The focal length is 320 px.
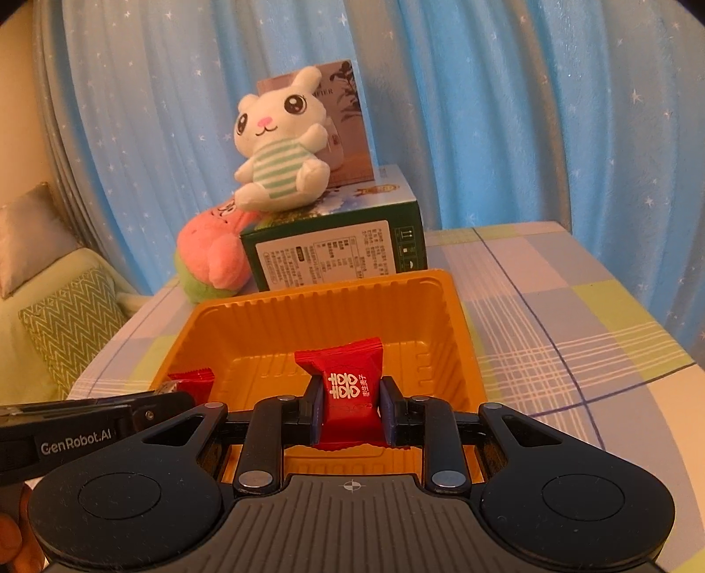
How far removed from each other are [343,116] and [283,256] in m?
0.215

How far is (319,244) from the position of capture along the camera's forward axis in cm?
36.2

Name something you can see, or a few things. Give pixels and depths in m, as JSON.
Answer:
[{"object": "orange tray", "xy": [317, 303], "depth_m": 0.324}, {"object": "green cushion", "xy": [74, 326], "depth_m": 0.850}, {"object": "red candy packet", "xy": [347, 383], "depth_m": 0.133}]

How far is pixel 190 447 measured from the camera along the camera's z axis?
65 mm

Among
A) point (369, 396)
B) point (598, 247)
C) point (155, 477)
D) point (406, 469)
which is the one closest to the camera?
point (155, 477)

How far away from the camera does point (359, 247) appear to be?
14.20 inches

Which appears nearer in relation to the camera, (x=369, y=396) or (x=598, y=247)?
(x=369, y=396)

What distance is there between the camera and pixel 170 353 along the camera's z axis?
290mm

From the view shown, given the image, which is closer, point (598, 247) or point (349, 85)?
point (349, 85)

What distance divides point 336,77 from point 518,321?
388 mm

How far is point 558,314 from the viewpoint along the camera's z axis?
1.063 feet

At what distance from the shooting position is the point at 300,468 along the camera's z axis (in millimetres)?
238

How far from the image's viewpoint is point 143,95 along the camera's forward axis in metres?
0.700

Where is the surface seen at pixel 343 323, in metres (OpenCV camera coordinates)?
(-0.007, 0.018, 0.330)

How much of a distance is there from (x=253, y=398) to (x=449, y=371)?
0.630 feet

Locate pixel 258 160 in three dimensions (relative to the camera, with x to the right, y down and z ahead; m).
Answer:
(-0.110, -0.171, 0.355)

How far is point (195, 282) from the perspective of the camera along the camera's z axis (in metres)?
0.456

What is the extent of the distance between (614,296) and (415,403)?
38.5cm
